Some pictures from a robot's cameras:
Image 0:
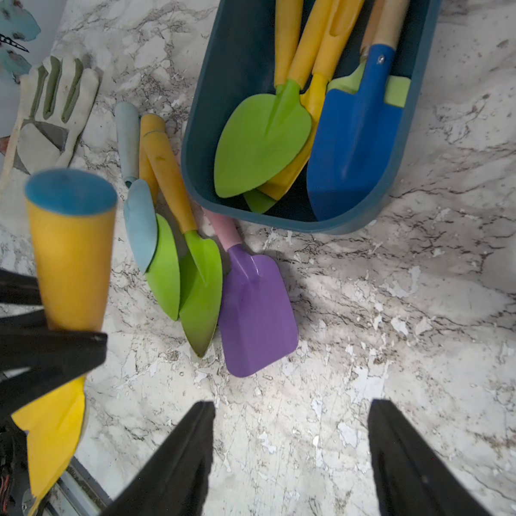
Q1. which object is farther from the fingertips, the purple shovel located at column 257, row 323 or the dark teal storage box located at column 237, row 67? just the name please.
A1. the dark teal storage box

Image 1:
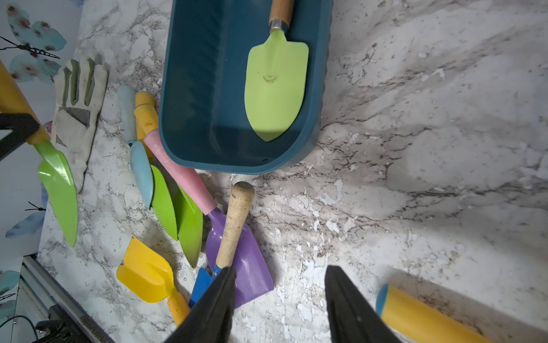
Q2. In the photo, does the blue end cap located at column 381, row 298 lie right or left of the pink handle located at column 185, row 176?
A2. right

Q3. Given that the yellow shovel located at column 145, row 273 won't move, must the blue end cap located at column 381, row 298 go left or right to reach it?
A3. left

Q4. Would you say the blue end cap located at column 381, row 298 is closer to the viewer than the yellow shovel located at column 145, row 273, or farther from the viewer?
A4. closer

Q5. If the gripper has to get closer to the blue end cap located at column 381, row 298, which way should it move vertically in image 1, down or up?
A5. down

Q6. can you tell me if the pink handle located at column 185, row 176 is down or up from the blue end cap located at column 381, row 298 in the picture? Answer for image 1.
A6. up

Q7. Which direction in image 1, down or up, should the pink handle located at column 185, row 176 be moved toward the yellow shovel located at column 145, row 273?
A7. down

